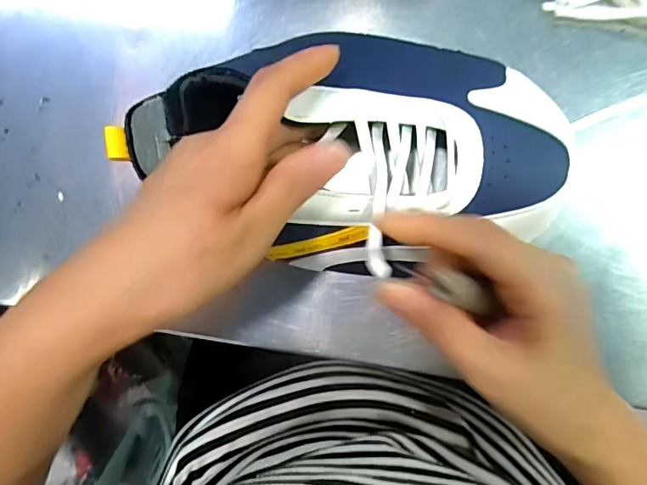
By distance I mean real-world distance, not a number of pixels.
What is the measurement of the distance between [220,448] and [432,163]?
27.2cm

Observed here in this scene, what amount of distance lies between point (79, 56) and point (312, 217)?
22.2cm

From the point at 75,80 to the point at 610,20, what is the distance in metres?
0.353

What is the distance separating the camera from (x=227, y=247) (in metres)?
0.195

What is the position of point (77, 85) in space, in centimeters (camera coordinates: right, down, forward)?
(-17.4, -11.2, 34.3)

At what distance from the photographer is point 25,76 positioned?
0.347 meters

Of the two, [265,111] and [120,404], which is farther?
[120,404]

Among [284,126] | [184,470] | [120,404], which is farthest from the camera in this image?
[120,404]

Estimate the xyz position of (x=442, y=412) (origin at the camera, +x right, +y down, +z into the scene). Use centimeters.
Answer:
(8.5, 12.2, 34.6)

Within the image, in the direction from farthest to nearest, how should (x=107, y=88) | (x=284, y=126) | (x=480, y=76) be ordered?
(x=107, y=88) > (x=480, y=76) > (x=284, y=126)

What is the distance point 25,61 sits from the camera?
0.347 metres

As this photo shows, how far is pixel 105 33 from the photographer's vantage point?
338mm

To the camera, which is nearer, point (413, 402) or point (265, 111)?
point (265, 111)

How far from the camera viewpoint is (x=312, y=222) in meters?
0.256

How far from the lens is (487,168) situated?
0.267 metres

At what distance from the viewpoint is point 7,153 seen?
35.0cm

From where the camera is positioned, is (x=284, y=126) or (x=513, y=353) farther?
(x=284, y=126)

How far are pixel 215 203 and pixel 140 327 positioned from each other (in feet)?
0.182

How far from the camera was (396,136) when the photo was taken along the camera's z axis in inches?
10.27

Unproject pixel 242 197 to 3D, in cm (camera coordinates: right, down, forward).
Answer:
(-3.3, -1.9, 20.0)

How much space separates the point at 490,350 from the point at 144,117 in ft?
0.669

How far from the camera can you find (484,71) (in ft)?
0.947

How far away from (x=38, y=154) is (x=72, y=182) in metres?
0.033
